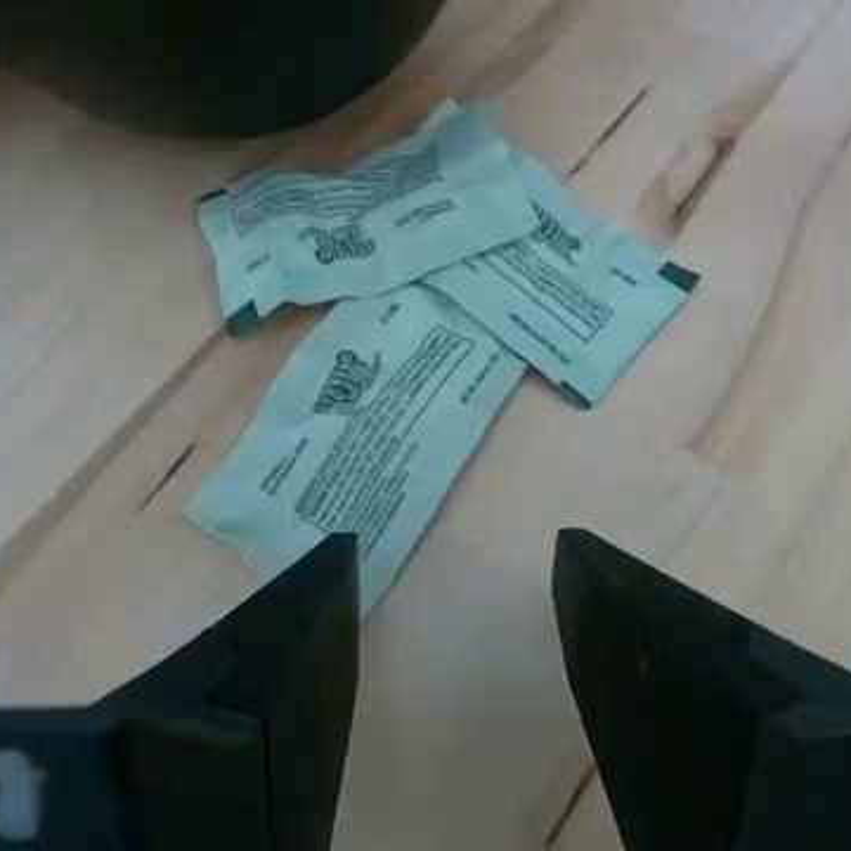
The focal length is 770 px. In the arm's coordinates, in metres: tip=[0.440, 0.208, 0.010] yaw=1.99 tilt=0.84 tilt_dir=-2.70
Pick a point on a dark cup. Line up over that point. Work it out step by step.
Dark cup: at (183, 67)
Spot straight below the gripper: (463, 580)
Gap right in the image ≈ -0.042 m
Gap up in the image ≈ 0.070 m
Image right, in the arm's axes = (cos(yaw), sin(yaw)) = (cos(1.99), sin(1.99)) = (-0.407, 0.913)
Image up, in the arm's axes = (-sin(yaw), cos(yaw)) = (-0.913, -0.407)
Move = gap right · image right + gap up · image up = -0.042 · (-0.407, 0.913) + 0.070 · (-0.913, -0.407) = (-0.047, -0.067) m
Goal = tip + move = (0.440, 0.208) + (-0.047, -0.067) = (0.393, 0.141) m
Distance to move = √((-0.047)² + (-0.067)²) = 0.082 m
Lined up already (within 0.02 m)? 0.082 ≥ 0.02, so no
